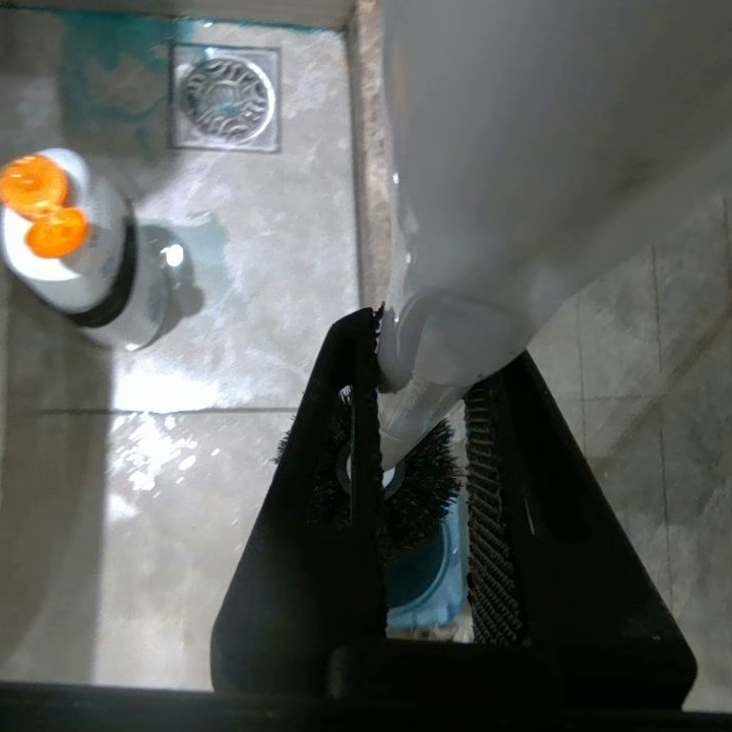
### To guard the cleaner at (x=74, y=255) against a sideways collision with the floor drain at (x=224, y=84), on which side of the cleaner at (x=74, y=255) should a bumper go, right or left?
right

### If every pixel's x is replaced by image width minus x, does the floor drain at (x=224, y=84) then sit to the right or left of the cleaner at (x=74, y=255)?
left

### Would it be correct to say the floor drain at (x=224, y=84) sits farther from the lens than the cleaner at (x=74, y=255)?
yes

